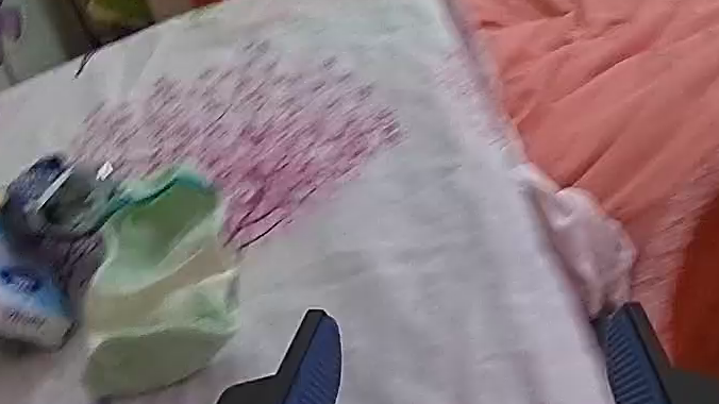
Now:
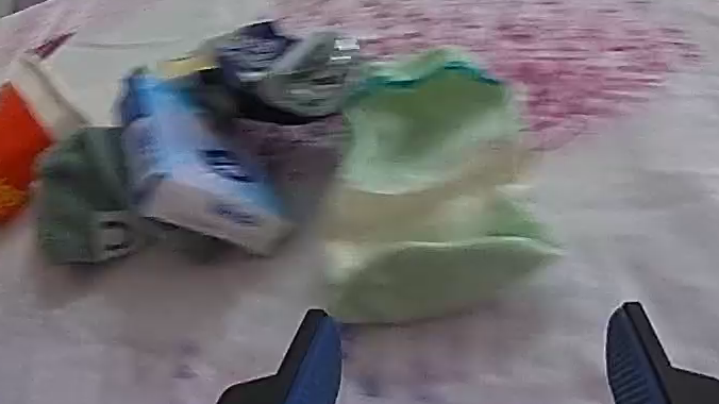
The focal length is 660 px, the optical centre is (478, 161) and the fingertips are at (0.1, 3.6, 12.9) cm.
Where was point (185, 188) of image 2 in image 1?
out of view
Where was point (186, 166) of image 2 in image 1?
out of view
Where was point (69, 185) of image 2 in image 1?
out of view
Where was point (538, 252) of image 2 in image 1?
[219, 333]
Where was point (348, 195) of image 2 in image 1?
[94, 298]
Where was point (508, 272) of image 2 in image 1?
[205, 349]
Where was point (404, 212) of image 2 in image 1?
[137, 306]
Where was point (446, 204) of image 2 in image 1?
[167, 297]
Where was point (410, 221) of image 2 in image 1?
[140, 314]
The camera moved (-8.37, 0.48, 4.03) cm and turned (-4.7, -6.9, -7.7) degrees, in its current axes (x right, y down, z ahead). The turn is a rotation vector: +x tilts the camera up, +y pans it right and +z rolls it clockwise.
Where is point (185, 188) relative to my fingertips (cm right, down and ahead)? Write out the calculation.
In image 1: out of view, so can't triangulate
Depth by eye ≈ 17.9 cm
Right of the camera ≈ -8.5 cm
Down from the camera ≈ 0.8 cm
From the fingertips = (right, down, depth) - fingertips = (-8.5, 0.8, 17.9) - (0.1, 3.6, 12.9) = (-8.6, -2.8, 5.0) cm
Between the fingers? no
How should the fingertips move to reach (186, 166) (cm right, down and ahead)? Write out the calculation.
In image 1: out of view, so can't triangulate
Depth by eye ≈ 18.4 cm
Right of the camera ≈ -8.7 cm
Down from the camera ≈ 0.2 cm
From the fingertips = (right, down, depth) - fingertips = (-8.7, 0.2, 18.4) - (0.1, 3.6, 12.9) = (-8.8, -3.4, 5.5) cm
Between the fingers? no
